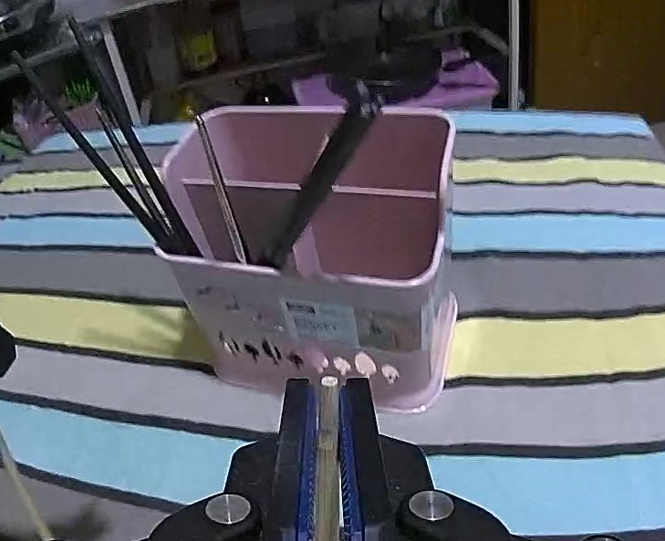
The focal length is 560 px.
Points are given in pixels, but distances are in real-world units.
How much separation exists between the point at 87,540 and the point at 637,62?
1947 millimetres

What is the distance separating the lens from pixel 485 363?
0.33 meters

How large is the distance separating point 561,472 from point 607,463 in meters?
0.03

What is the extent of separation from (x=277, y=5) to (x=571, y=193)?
1282 millimetres

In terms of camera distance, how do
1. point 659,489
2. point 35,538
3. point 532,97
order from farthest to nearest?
point 532,97 → point 35,538 → point 659,489

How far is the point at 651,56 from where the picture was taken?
158.4cm

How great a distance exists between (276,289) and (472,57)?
1.44 meters

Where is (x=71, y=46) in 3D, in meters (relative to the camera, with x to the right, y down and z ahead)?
(-0.575, -0.491, 1.074)

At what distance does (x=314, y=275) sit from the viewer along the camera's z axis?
256mm

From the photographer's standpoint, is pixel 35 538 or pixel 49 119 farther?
pixel 49 119

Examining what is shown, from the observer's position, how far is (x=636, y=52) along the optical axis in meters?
1.56

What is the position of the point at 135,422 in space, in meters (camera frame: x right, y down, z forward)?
(-0.123, 0.096, 0.329)

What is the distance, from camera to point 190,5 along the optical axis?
4.596 feet

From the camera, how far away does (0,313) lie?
42.1 cm

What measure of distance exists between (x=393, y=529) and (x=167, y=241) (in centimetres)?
23.9

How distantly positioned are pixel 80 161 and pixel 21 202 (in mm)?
102

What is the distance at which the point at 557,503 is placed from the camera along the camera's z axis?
10.02 inches

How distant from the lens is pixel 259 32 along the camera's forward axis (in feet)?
4.90

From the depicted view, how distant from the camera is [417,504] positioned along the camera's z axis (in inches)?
3.12

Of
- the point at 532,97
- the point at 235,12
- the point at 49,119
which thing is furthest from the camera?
the point at 532,97

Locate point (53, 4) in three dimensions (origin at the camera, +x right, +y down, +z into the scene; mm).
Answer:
(-763, -727, 1275)

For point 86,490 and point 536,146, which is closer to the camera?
point 86,490
